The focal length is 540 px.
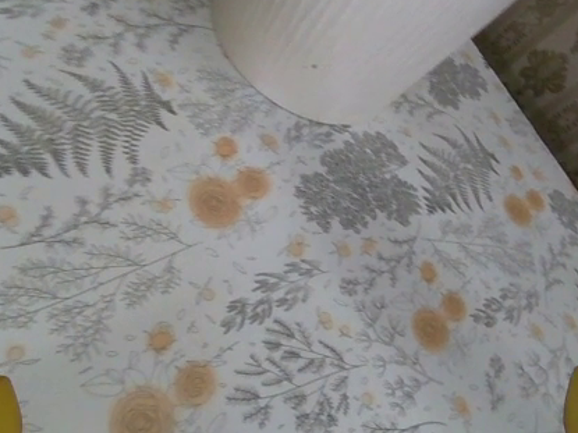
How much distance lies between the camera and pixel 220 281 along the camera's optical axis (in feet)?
1.347

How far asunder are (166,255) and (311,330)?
127 mm

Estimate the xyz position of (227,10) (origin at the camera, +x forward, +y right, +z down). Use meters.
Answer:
(0.489, -0.056, -0.188)

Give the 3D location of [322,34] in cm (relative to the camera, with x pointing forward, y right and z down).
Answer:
(43.3, 2.7, -14.7)

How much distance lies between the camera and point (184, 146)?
0.448 metres

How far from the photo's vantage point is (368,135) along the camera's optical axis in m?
0.558

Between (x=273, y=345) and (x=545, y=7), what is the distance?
1.986ft

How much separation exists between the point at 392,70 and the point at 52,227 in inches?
11.84

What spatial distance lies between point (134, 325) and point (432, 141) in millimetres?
387

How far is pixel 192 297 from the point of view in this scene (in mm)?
396

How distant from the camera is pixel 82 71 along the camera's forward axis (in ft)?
1.423

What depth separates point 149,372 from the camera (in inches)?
14.13

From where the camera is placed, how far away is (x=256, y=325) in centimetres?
41.0

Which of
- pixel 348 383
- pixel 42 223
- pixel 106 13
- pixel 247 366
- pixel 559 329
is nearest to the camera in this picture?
pixel 42 223

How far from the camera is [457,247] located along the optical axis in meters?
0.546

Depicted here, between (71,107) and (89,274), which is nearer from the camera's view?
(89,274)

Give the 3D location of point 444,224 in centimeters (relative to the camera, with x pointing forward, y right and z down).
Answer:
(55.2, 15.7, 0.8)

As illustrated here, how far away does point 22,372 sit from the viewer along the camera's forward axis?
12.79 inches

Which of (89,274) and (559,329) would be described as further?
(559,329)

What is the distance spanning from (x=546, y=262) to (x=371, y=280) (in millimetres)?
246

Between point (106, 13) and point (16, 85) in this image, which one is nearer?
point (16, 85)

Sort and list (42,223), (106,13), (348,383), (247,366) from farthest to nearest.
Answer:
(106,13) → (348,383) → (247,366) → (42,223)

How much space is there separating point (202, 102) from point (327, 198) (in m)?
0.142
